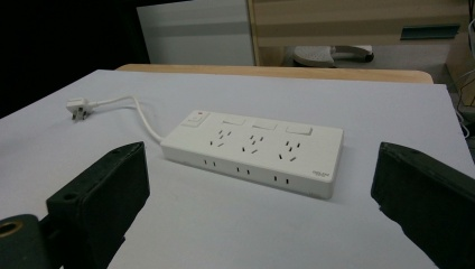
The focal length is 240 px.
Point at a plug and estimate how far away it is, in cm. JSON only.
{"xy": [80, 107], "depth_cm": 45.2}
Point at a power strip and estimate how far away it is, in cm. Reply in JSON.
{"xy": [279, 154], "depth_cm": 26.4}
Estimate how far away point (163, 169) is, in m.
0.310
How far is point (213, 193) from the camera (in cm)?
26.5
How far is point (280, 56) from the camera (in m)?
2.005
